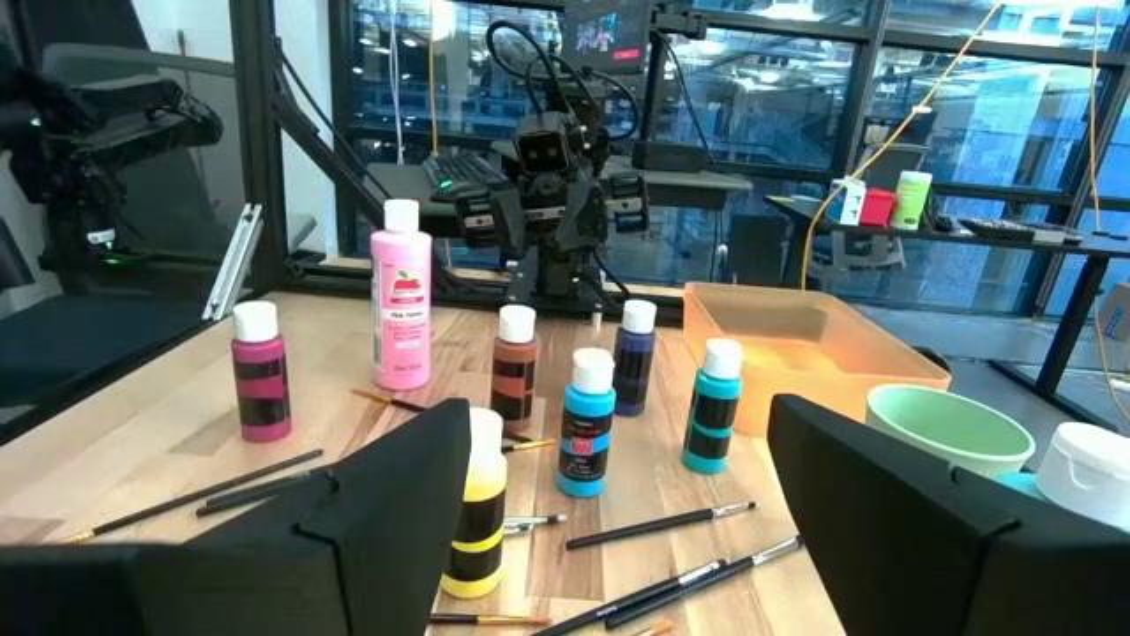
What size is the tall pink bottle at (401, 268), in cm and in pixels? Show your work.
True span ≈ 16.4 cm
Edge pixels: (401, 200), (401, 389)
Span in the image = 389 − 200 = 189 px
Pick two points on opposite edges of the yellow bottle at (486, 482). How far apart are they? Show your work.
True span ≈ 9.6 cm
Edge pixels: (467, 597), (498, 416)
Span in the image = √((498 − 467)² + (597 − 416)²) = 184 px
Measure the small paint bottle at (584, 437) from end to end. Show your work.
True span ≈ 10.1 cm
Edge pixels: (577, 494), (597, 349)
Span in the image = √((597 − 577)² + (494 − 349)²) = 146 px
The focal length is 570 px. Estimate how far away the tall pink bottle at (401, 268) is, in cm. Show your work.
Depth = focal length × true span ÷ span in the image = 570 × 16.4 ÷ 189 = 49.5 cm
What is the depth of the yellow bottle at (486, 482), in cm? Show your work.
Depth = focal length × true span ÷ span in the image = 570 × 9.6 ÷ 184 = 29.7 cm
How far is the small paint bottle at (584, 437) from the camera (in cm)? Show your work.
Depth = focal length × true span ÷ span in the image = 570 × 10.1 ÷ 146 = 39.4 cm
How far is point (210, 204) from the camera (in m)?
1.027
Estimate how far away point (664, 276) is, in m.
3.520
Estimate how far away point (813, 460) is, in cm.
9.0
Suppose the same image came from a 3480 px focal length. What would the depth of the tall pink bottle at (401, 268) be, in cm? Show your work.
Depth = focal length × true span ÷ span in the image = 3480 × 16.4 ÷ 189 = 302.0 cm
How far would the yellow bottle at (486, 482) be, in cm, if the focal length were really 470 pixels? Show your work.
Depth = focal length × true span ÷ span in the image = 470 × 9.6 ÷ 184 = 24.5 cm
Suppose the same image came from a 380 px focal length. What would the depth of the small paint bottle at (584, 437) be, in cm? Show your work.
Depth = focal length × true span ÷ span in the image = 380 × 10.1 ÷ 146 = 26.3 cm
